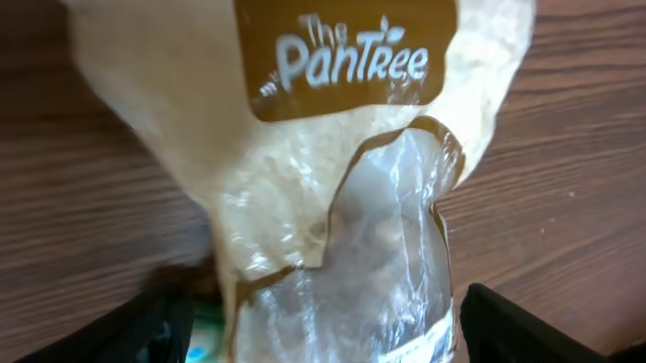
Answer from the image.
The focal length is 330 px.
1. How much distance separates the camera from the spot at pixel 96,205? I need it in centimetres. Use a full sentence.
Looking through the camera, the spot at pixel 96,205 is about 11.9 cm away.
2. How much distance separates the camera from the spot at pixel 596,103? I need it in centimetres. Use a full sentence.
Looking through the camera, the spot at pixel 596,103 is about 17.2 cm away.
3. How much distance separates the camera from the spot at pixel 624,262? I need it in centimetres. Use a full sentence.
Looking through the camera, the spot at pixel 624,262 is about 26.5 cm away.
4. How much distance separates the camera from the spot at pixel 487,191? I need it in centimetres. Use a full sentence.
Looking through the camera, the spot at pixel 487,191 is about 17.8 cm away.
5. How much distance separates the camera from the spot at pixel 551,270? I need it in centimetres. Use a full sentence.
Looking through the camera, the spot at pixel 551,270 is about 23.7 cm away.
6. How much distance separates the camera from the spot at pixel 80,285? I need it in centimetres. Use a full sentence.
Looking through the camera, the spot at pixel 80,285 is about 13.2 cm away.
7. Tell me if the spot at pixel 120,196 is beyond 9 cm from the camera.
Yes.
